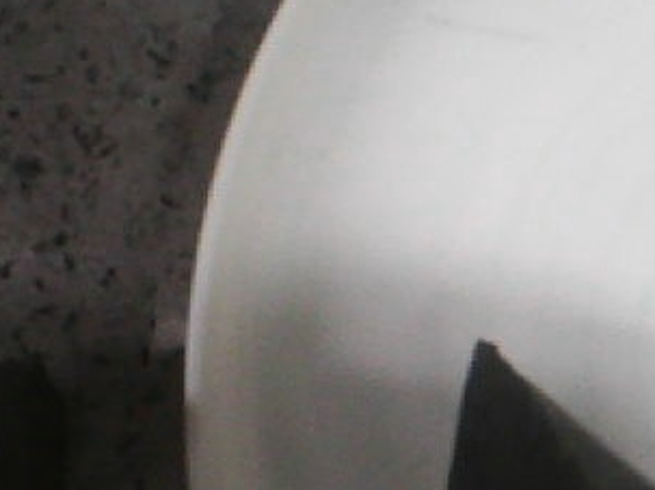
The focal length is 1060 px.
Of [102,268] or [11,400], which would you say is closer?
[11,400]

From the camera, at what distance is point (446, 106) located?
0.467 feet

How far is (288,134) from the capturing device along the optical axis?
0.128 m

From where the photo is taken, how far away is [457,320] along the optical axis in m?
0.143

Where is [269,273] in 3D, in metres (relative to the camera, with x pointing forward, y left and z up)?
(0.130, 0.007, -0.003)

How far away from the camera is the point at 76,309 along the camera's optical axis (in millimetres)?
134

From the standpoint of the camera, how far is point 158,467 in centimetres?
13.6

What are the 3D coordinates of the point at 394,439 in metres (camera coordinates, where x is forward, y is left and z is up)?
(0.142, -0.009, -0.026)

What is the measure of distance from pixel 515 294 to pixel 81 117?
0.063 m

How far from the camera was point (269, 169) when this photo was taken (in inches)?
4.98

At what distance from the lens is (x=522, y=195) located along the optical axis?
0.479ft

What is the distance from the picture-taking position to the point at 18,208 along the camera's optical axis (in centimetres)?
13.3

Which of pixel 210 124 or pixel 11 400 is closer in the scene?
pixel 11 400

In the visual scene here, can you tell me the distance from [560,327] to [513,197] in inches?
0.74

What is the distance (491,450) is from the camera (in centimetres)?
11.9

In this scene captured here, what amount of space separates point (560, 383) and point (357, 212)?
0.121ft

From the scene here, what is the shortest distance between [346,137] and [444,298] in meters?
0.026

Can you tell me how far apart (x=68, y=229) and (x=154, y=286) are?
0.013 meters

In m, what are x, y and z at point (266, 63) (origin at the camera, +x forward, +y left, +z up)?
(0.122, 0.007, 0.021)

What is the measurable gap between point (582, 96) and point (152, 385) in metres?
0.071

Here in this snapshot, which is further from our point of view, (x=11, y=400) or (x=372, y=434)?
(x=372, y=434)
